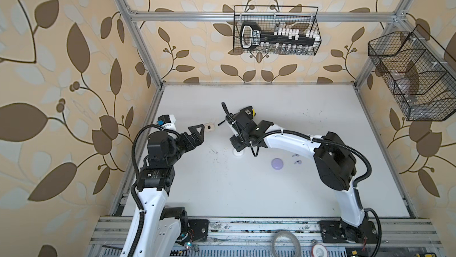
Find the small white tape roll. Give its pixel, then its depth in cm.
(318, 251), 70.9 cm
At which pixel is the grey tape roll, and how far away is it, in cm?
(287, 233), 71.2 cm
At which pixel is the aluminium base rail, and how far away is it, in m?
(224, 232), 0.764 m
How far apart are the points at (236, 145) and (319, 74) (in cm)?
68.7
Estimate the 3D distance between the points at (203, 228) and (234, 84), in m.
0.749
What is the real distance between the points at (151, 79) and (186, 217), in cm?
80.3
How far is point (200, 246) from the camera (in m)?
0.728
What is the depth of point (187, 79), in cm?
124.5
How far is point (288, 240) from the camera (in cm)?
74.1
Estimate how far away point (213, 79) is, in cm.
124.9
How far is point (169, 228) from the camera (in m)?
0.604
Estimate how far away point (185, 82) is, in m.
1.258
